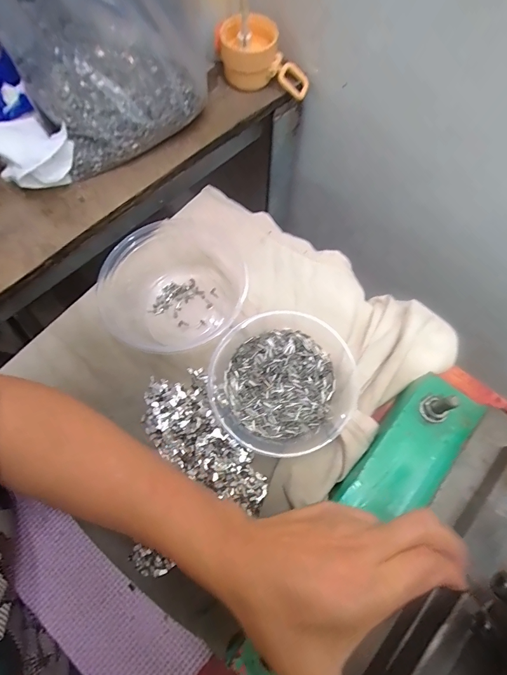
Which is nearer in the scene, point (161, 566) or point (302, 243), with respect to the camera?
point (161, 566)

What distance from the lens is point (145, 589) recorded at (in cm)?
28.4

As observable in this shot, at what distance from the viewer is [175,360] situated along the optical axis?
1.164 ft

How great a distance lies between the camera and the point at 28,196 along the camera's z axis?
0.40 metres

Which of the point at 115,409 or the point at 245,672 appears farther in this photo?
the point at 115,409

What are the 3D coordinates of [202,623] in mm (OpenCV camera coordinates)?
(-38, 216, 272)

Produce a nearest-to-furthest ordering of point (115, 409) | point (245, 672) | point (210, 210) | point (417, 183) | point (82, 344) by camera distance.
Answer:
point (245, 672) → point (115, 409) → point (82, 344) → point (210, 210) → point (417, 183)

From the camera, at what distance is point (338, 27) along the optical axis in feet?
1.25

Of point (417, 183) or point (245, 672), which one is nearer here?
point (245, 672)

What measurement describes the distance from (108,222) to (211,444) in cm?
26.2

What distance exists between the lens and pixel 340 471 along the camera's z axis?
0.965ft

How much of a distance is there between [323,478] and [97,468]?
0.17 metres

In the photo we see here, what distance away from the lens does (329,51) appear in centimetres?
40.1

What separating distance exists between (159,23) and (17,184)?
21.7cm

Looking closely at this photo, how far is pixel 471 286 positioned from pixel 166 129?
448 millimetres

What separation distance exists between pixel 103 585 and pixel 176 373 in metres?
0.18

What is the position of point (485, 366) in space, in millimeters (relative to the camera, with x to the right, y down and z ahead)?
(349, 44, 541)

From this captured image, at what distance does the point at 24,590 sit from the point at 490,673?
323mm

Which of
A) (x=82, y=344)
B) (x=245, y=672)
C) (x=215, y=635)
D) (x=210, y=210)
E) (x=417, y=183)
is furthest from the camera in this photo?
(x=417, y=183)

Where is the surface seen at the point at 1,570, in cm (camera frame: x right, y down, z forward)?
(-16.6, 15.4, 23.7)

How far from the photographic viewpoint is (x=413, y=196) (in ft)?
1.59

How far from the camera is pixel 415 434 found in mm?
279

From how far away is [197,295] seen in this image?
38.4cm
